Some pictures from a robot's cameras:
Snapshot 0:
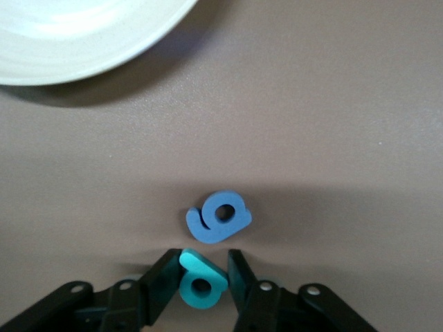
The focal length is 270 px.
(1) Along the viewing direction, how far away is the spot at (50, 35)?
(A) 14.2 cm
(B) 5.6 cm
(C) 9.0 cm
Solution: (A)
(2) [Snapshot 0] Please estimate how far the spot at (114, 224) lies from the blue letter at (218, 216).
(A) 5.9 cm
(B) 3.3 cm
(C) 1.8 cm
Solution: (A)
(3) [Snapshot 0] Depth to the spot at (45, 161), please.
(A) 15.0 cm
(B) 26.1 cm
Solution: (A)
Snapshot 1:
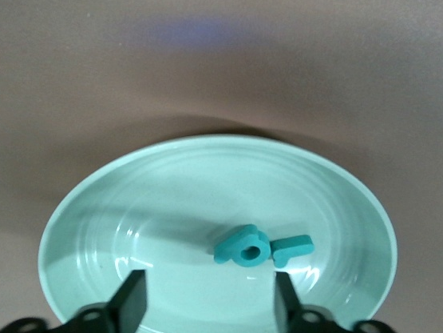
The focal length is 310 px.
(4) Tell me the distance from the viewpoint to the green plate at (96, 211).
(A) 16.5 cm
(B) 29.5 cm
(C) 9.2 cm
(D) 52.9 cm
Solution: (A)
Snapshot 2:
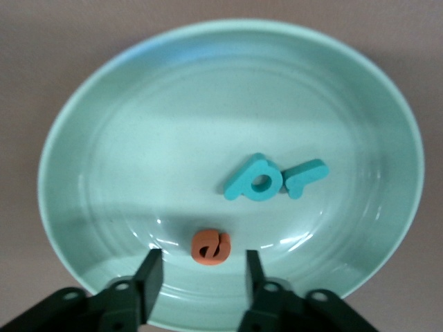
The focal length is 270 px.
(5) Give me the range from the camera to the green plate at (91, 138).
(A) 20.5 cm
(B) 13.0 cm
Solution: (B)
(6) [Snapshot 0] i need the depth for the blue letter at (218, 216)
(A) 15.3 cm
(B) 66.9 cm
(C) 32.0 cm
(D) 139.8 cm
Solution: (A)
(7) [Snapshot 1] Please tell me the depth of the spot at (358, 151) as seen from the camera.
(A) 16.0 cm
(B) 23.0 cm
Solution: (A)
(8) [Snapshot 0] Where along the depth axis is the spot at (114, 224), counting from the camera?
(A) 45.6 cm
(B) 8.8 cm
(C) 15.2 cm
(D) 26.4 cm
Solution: (C)
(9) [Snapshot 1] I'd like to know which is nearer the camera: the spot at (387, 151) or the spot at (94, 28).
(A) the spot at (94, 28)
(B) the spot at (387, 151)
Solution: (A)
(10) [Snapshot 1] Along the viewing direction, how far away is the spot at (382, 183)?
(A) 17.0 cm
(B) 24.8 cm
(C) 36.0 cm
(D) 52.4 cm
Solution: (A)
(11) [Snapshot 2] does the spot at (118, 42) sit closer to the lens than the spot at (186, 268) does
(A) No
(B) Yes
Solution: (B)
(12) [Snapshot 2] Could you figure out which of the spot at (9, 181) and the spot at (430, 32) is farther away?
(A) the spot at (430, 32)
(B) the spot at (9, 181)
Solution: (B)
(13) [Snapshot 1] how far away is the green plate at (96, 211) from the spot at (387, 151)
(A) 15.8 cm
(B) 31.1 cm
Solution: (A)
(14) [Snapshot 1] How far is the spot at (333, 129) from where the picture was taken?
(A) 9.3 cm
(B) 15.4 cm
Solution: (B)
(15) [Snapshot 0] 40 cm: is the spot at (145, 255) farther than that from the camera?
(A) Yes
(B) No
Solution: (B)
